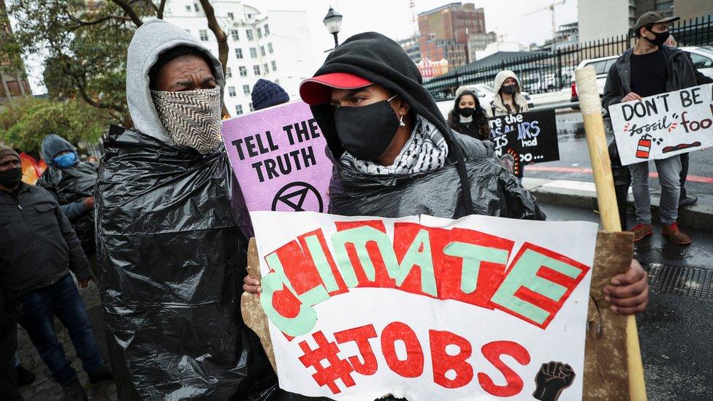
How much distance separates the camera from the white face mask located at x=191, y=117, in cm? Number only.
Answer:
118.9
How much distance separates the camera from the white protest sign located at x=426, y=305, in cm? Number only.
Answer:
91.0
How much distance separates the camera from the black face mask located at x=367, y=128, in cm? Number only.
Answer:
101.1
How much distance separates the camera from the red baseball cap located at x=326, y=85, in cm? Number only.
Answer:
97.7
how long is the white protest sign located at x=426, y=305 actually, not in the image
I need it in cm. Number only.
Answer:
59.7
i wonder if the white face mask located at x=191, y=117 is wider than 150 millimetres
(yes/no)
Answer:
yes
